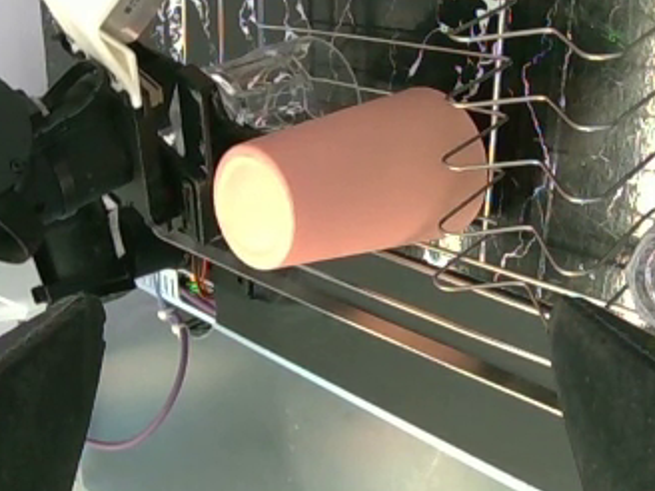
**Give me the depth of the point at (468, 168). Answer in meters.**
Looks like 0.421 meters.

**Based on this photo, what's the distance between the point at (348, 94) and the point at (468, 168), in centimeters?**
Around 13.0 centimeters.

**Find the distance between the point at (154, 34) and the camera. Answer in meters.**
0.657 meters, roughly.

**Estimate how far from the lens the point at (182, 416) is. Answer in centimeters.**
That's 78.1 centimeters.

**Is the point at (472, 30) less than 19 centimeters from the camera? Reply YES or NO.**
NO.

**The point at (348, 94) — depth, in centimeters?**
Around 51.8 centimeters.

